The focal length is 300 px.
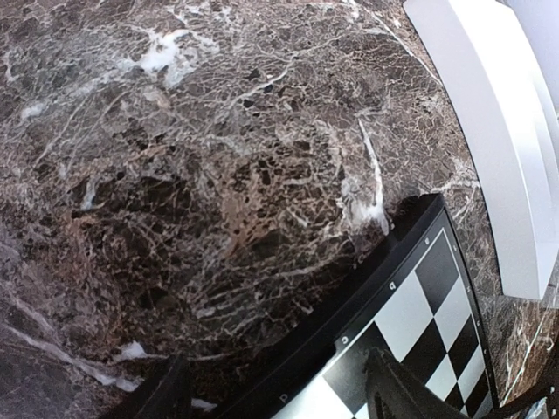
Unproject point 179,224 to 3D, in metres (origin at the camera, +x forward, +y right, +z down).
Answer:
(0.101, -0.032, 0.005)

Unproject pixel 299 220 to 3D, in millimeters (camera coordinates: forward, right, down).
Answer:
(121, 11, 4)

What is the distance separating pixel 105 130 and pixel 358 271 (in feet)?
0.380

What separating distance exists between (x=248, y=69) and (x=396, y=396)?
128 mm

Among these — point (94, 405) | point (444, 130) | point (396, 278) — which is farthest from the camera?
point (444, 130)

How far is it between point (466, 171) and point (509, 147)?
38mm

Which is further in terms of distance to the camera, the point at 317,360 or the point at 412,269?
the point at 412,269

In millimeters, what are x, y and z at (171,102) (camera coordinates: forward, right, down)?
(103, -37, -40)

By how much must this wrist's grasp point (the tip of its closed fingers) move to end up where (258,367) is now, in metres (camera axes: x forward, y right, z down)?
(0.016, -0.008, 0.008)

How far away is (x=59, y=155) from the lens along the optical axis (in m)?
0.084

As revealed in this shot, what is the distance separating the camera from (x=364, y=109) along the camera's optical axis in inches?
5.63

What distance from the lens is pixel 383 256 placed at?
4.90 inches

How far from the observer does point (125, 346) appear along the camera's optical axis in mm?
89

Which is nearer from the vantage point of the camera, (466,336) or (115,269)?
(115,269)

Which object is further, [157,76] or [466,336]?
[466,336]

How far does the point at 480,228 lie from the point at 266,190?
17.5cm

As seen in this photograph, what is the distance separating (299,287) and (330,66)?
106 millimetres

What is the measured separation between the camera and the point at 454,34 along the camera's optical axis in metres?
0.156

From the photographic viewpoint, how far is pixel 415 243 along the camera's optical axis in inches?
5.02

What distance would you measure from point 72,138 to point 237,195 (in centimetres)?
6.4

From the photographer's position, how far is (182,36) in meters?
0.106

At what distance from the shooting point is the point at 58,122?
0.084m

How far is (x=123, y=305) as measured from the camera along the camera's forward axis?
0.296 ft

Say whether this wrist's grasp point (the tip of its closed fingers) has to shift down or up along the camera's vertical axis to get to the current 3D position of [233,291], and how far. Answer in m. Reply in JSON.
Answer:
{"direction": "up", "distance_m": 0.024}

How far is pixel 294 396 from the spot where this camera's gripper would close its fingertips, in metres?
0.015

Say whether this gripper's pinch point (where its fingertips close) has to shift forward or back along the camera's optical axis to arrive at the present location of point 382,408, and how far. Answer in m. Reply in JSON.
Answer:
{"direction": "back", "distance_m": 0.018}

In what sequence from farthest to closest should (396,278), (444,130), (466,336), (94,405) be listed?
(444,130) > (466,336) > (396,278) > (94,405)
